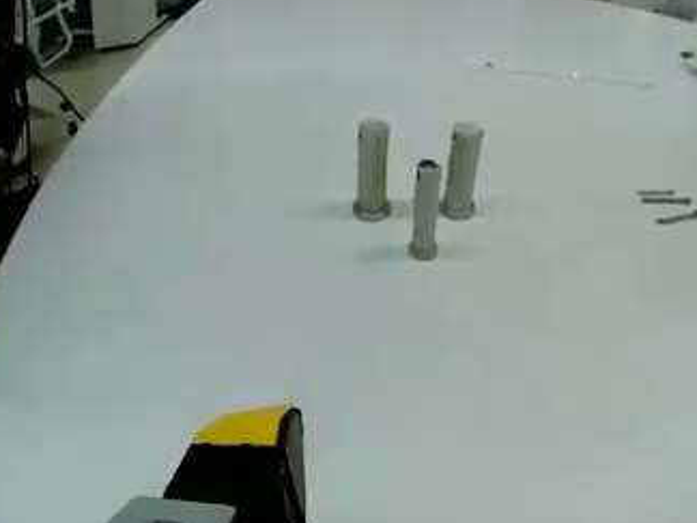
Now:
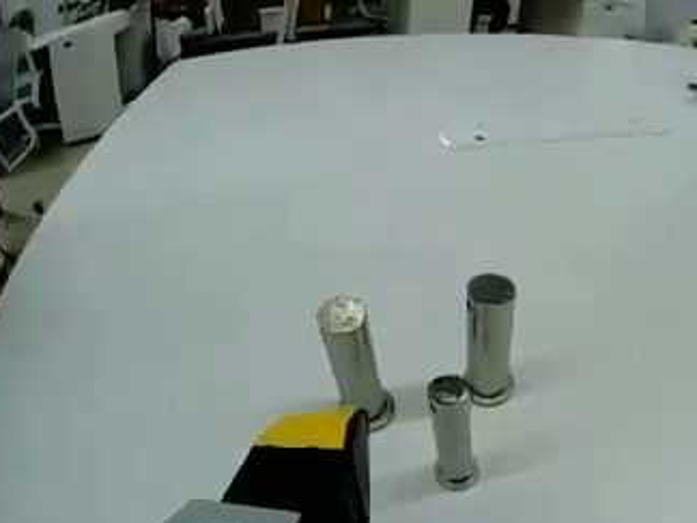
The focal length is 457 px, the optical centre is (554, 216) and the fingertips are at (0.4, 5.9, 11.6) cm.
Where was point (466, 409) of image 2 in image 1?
[437, 205]
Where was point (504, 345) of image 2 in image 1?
[470, 175]
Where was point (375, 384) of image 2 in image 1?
[382, 194]
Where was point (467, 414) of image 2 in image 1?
[437, 210]
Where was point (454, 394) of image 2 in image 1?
[432, 173]
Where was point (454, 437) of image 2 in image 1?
[424, 214]
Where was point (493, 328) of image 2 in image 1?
[465, 162]
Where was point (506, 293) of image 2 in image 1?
[478, 136]
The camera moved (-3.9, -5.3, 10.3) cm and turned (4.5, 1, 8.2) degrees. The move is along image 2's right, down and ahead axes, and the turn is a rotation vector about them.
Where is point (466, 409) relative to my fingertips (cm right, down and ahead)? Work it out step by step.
Match in image 1: (437, 205)
Lens distortion: too large to triangulate
Depth by eye: about 14.0 cm
Right of the camera: about -2.9 cm
Down from the camera: about 6.4 cm
Offset = (right, down, depth) - fingertips = (-2.9, 6.4, 14.0) - (0.4, 5.9, 11.6) = (-3.3, 0.5, 2.4) cm
Between the fingers? no
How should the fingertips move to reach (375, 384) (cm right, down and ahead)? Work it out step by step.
Match in image 1: (382, 194)
Lens distortion: too large to triangulate
Depth by eye: about 17.2 cm
Right of the camera: about -7.5 cm
Down from the camera: about 7.0 cm
Offset = (right, down, depth) - fingertips = (-7.5, 7.0, 17.2) - (0.4, 5.9, 11.6) = (-7.9, 1.1, 5.6) cm
Between the fingers? no
